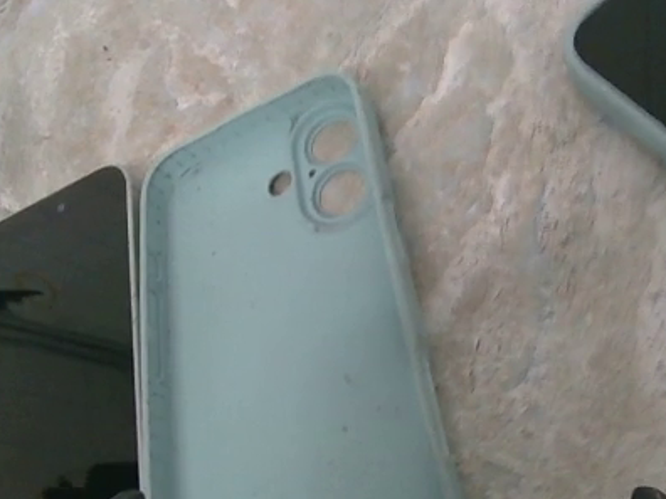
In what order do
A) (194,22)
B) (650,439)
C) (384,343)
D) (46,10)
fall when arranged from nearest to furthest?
(650,439) < (384,343) < (194,22) < (46,10)

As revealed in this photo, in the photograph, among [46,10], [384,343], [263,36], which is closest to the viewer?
[384,343]

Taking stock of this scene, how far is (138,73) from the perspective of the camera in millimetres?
245

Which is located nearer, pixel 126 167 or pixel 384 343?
pixel 384 343

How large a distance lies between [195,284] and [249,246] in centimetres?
2.0

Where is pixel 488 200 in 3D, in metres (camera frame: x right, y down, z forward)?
(0.037, -0.012, 0.156)

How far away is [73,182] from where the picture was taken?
0.236 metres

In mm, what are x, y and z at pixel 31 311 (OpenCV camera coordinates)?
(-91, 19, 203)

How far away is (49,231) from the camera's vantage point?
213 mm

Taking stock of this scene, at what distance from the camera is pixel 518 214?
15.1cm

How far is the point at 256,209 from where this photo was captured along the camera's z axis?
0.186 m

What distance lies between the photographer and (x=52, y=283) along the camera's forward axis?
7.99 inches

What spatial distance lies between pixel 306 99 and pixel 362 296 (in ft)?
0.213

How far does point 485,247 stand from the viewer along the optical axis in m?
0.151

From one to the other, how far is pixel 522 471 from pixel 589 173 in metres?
0.068

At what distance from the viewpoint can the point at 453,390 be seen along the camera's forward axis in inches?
5.53

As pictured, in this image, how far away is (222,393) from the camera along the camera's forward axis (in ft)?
0.544

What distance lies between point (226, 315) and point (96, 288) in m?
0.043

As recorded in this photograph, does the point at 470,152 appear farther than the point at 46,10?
No

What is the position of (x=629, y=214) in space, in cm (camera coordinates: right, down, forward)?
(6.4, -0.8, 13.8)

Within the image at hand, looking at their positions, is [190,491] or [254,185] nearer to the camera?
[190,491]

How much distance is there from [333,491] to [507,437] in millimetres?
40

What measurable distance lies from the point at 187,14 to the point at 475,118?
0.423 ft
